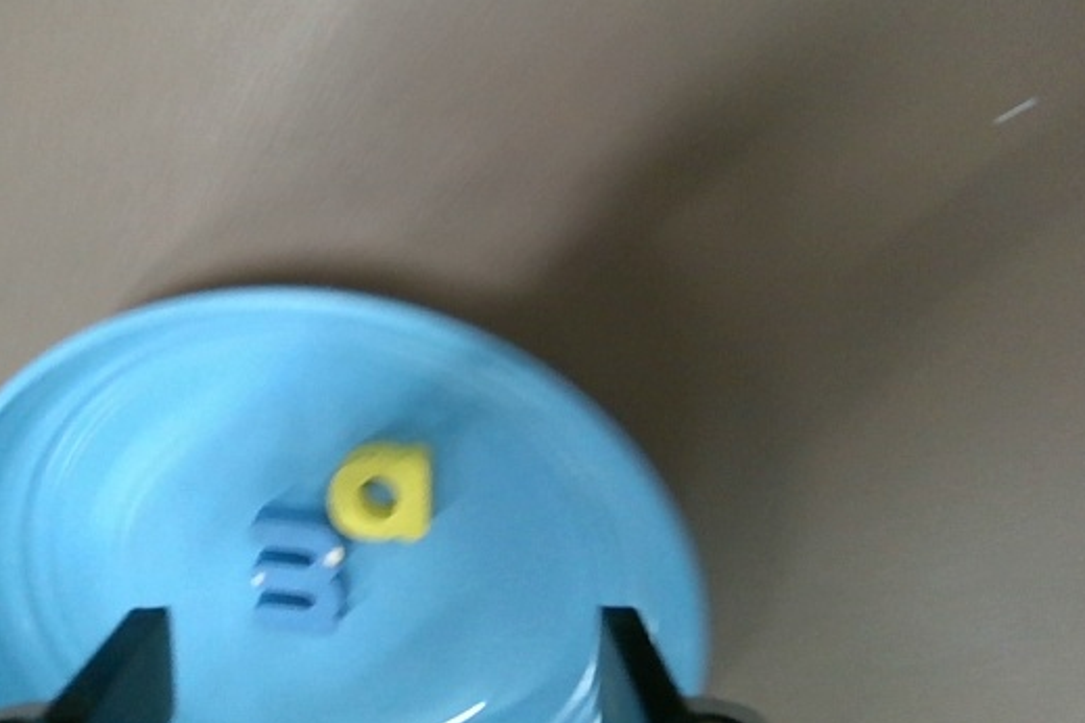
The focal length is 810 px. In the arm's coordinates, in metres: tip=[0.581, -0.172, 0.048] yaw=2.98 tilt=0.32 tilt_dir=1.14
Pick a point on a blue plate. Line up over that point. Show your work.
Blue plate: at (36, 506)
Where the gripper would land: (409, 513)
Offset right in the picture: about -0.099 m
Offset up in the picture: about -0.002 m
Picture right, in the arm's axes = (cos(yaw), sin(yaw)) = (cos(2.98), sin(2.98)) = (-0.987, 0.161)
Picture up, in the arm's axes = (-sin(yaw), cos(yaw)) = (-0.161, -0.987)
Move = offset right * picture right + offset up * picture up = -0.099 * (-0.987, 0.161) + (-0.002) * (-0.161, -0.987) = (0.098, -0.014) m
New position = tip + move = (0.581, -0.172) + (0.098, -0.014) = (0.679, -0.186) m
Distance to move = sqrt(0.098^2 + (-0.014)^2) = 0.099 m
Lined up before moving (within 0.02 m)? 0.099 >= 0.02, so no
